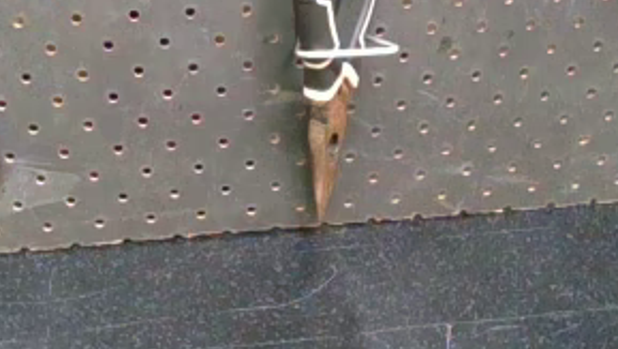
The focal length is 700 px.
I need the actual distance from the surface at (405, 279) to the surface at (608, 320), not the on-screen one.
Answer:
Approx. 0.091 metres
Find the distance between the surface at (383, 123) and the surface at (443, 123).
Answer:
Approx. 0.032 metres
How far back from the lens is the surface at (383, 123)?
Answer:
Approx. 0.360 metres
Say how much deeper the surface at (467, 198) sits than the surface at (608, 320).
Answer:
Approx. 0.058 metres
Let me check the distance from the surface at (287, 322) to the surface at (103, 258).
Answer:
Approx. 0.101 metres
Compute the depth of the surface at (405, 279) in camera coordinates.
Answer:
Approx. 0.345 metres
